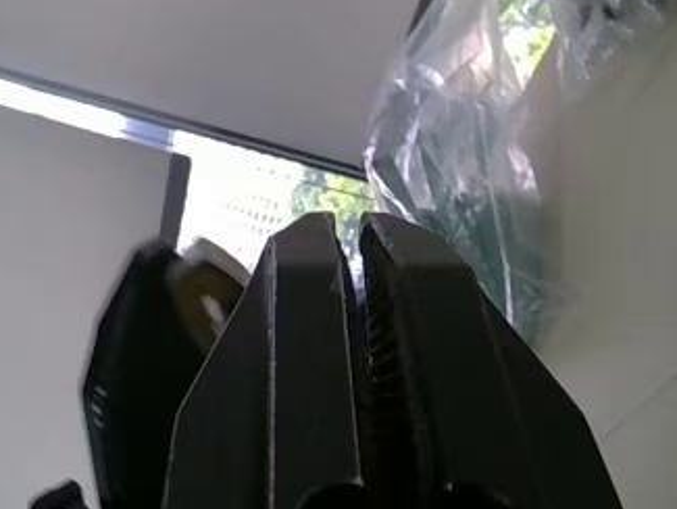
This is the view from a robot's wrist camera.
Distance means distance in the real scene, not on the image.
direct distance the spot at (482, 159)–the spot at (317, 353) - 542 mm
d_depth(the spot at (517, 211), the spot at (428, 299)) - 499 mm
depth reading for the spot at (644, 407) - 415 mm
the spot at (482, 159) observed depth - 594 mm
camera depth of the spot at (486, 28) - 590 mm
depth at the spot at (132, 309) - 152 mm
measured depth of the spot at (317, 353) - 67 mm
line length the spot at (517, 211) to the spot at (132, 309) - 452 mm
